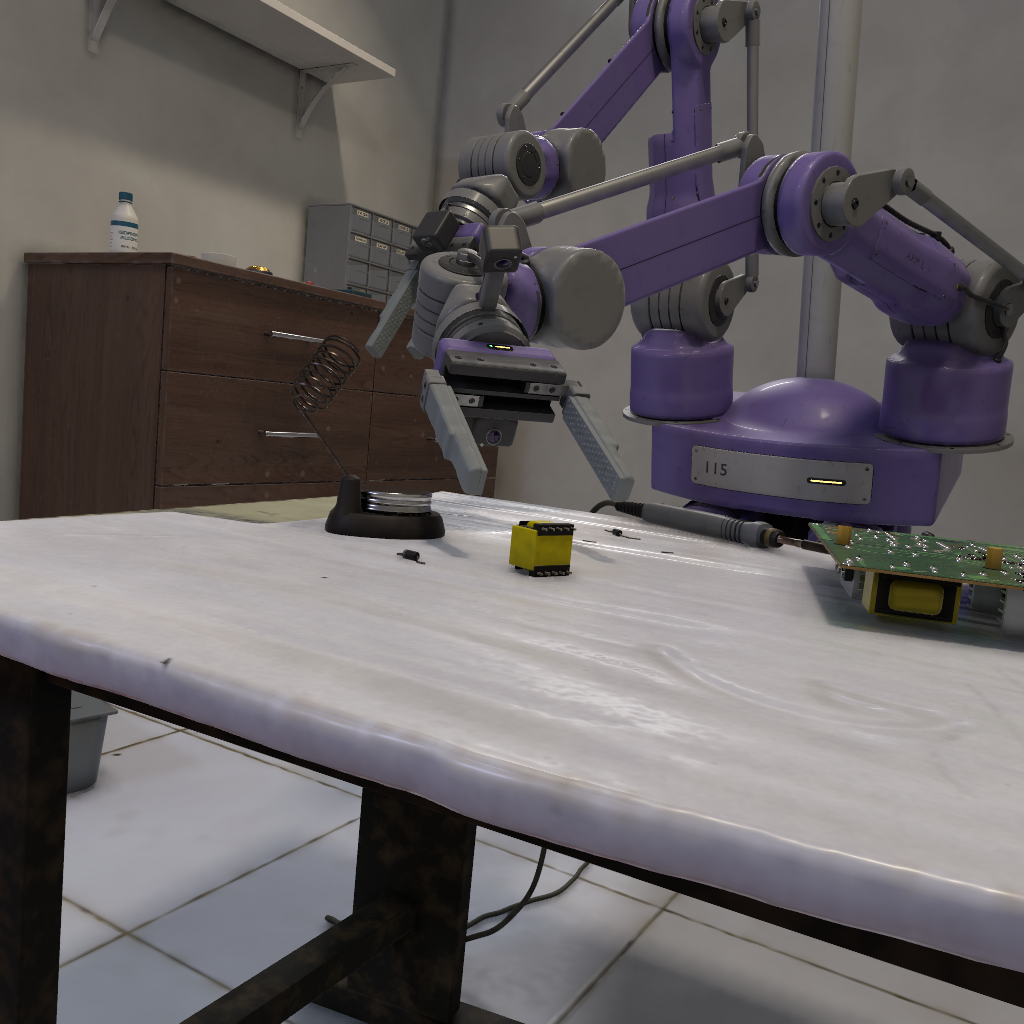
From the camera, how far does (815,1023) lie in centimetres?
88.5

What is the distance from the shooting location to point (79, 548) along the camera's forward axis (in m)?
0.455

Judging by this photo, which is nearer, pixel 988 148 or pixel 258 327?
pixel 258 327

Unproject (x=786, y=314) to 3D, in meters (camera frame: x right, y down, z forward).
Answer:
(0.780, -0.561, 2.690)

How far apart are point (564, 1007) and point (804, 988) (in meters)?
0.251

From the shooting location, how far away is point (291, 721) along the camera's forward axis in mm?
262

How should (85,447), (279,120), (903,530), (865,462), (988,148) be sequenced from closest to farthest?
(865,462) → (903,530) → (85,447) → (988,148) → (279,120)

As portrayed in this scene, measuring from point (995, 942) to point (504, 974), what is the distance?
2.685 ft

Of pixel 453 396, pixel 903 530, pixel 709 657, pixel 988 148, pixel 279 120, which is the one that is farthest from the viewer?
pixel 279 120

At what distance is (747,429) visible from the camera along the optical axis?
127.3 centimetres

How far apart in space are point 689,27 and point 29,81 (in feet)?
5.133

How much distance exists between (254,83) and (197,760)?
6.371ft

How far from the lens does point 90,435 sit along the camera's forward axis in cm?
199.1

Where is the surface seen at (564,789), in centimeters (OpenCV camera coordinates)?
(1.2, 6.5, 22.3)

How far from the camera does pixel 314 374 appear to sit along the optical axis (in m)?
2.219

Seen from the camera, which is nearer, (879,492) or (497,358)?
(497,358)

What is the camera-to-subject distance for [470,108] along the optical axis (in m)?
3.194

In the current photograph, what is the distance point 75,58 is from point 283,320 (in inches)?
29.43

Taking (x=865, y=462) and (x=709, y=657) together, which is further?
(x=865, y=462)

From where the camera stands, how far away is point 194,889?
1015mm

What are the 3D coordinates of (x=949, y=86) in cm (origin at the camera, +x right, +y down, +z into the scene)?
(113.3, -110.2, 245.2)

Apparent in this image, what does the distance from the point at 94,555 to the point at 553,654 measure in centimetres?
23.5

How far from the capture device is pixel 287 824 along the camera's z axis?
118.7 centimetres
